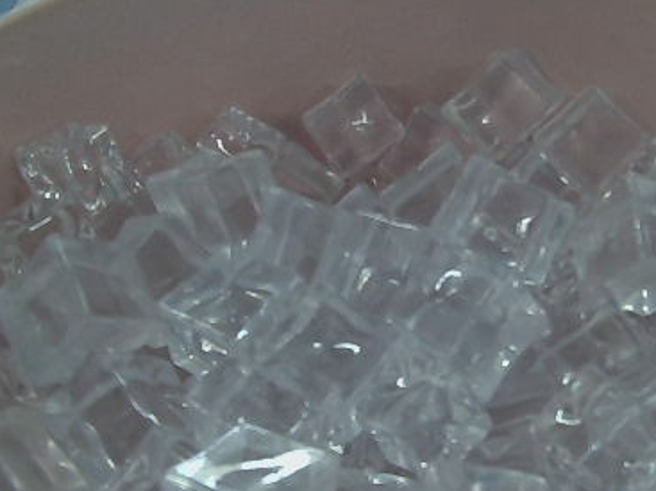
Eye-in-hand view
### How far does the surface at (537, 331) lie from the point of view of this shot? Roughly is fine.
approximately 0.17 meters

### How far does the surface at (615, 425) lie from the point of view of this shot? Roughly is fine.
approximately 0.15 meters

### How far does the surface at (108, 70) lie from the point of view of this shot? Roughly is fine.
approximately 0.22 meters

